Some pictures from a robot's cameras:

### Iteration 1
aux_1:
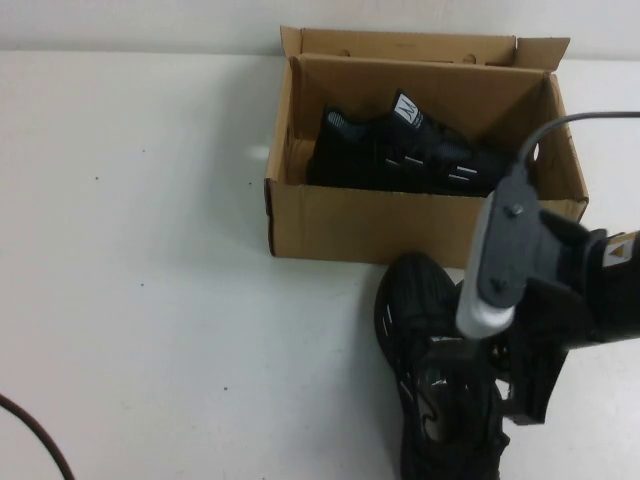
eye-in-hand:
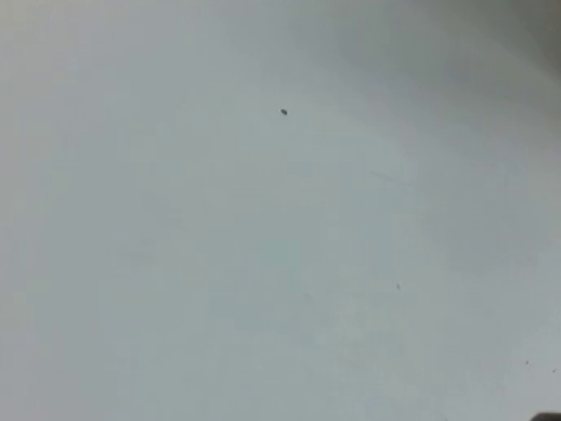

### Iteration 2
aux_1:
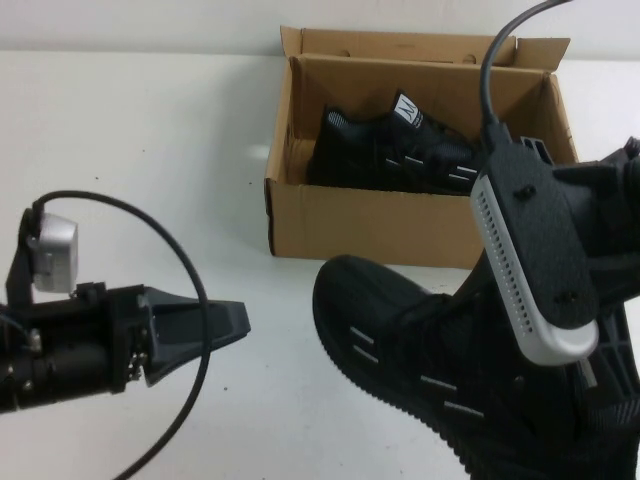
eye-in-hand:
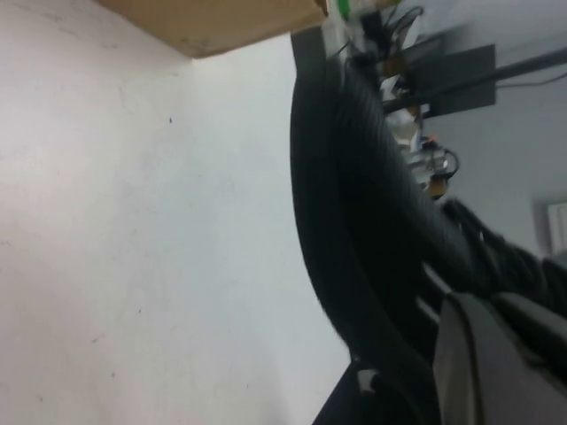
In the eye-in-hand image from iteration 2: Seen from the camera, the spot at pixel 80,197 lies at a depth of 31.0 centimetres.
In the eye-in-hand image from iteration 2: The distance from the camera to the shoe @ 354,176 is 14.1 centimetres.
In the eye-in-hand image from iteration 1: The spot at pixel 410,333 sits 35.1 centimetres from the camera.
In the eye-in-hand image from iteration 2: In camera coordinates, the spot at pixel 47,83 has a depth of 30.2 centimetres.
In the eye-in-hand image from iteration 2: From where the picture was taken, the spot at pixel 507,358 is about 8.2 centimetres away.
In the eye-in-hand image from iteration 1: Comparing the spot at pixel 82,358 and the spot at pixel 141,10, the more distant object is the spot at pixel 141,10.
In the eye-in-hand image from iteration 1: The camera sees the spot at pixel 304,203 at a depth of 37.0 centimetres.
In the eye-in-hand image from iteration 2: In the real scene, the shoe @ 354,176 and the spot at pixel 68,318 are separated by 20.4 centimetres, point to point.
